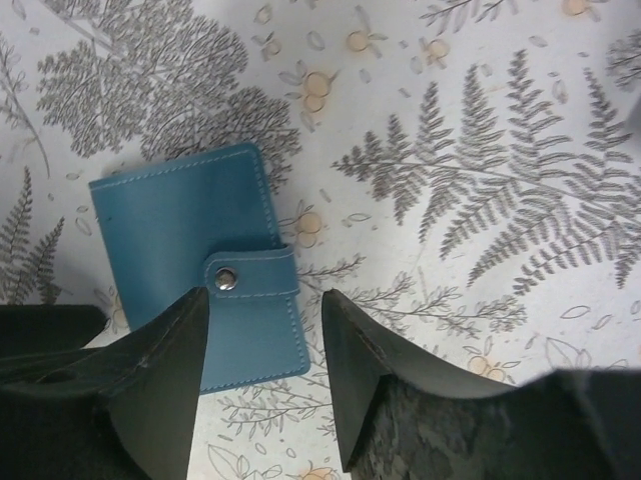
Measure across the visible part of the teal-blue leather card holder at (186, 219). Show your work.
Physical size ≈ 10.3 cm
Edges: (175, 160), (235, 386)
Size in the image = √((235 − 175)² + (386 − 160)²) = 234 px
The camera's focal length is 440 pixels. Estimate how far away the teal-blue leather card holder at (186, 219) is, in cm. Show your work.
Depth = focal length × physical size ÷ size in the image = 440 × 10.3 ÷ 234 = 19.4 cm
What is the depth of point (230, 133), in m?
0.191
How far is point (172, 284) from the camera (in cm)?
18.5
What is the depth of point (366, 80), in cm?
18.4
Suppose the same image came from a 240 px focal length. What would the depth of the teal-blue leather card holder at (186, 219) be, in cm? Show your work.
Depth = focal length × physical size ÷ size in the image = 240 × 10.3 ÷ 234 = 10.6 cm
